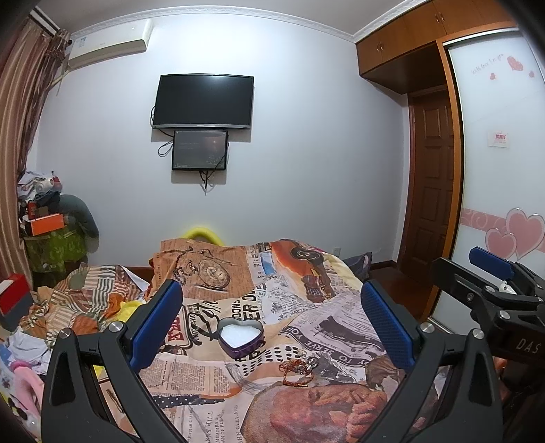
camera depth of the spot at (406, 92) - 1.72 meters.
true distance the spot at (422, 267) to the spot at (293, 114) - 1.92 meters.
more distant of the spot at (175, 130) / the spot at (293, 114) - The spot at (293, 114).
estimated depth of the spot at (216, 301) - 0.61 meters.
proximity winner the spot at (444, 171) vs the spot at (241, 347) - The spot at (241, 347).
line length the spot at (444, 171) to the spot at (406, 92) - 1.02 meters.
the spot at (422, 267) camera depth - 1.75 meters.
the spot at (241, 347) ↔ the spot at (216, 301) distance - 0.27 meters.
